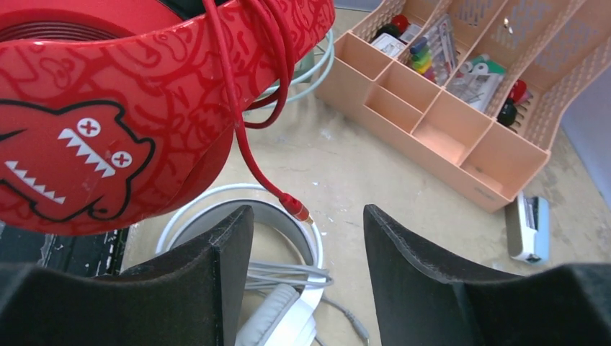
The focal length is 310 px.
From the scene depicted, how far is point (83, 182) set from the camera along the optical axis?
0.289 feet

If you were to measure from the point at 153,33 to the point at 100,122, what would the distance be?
27mm

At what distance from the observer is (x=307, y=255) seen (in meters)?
0.352

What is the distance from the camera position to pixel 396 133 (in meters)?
0.457

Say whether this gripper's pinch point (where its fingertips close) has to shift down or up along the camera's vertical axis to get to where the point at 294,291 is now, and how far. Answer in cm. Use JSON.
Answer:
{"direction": "down", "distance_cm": 8.9}

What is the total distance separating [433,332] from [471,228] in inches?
16.61

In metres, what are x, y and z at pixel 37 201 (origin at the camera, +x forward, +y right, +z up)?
(0.087, -0.077, -0.007)

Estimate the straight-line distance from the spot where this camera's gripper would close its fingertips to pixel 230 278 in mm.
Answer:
54

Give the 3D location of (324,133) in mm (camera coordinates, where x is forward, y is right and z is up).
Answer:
(475, 20, 67)

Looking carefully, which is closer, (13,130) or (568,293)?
(568,293)

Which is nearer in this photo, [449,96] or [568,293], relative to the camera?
[568,293]

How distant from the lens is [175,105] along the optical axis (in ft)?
0.290

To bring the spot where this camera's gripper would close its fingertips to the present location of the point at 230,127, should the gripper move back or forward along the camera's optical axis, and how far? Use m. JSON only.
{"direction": "back", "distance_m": 0.043}

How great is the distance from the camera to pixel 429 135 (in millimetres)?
471

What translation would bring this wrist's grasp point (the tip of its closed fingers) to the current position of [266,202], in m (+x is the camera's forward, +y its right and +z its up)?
(0.232, -0.053, -0.015)

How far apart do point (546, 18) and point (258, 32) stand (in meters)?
0.619

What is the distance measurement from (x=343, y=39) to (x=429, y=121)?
0.587 ft

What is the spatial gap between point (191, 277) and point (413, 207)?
404 mm

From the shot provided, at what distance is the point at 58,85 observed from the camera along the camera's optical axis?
0.076m

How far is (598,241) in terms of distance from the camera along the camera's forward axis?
0.461 m

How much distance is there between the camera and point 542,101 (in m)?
0.566

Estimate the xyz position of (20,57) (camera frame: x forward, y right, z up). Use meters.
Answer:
(0.072, -0.068, 0.028)

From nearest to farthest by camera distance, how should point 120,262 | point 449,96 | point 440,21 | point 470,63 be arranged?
point 120,262 → point 449,96 → point 440,21 → point 470,63

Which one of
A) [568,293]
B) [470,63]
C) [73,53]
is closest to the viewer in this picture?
[568,293]

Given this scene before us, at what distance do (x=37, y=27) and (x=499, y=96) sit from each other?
0.546 metres

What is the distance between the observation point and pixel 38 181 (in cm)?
8.3

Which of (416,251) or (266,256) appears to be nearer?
(416,251)
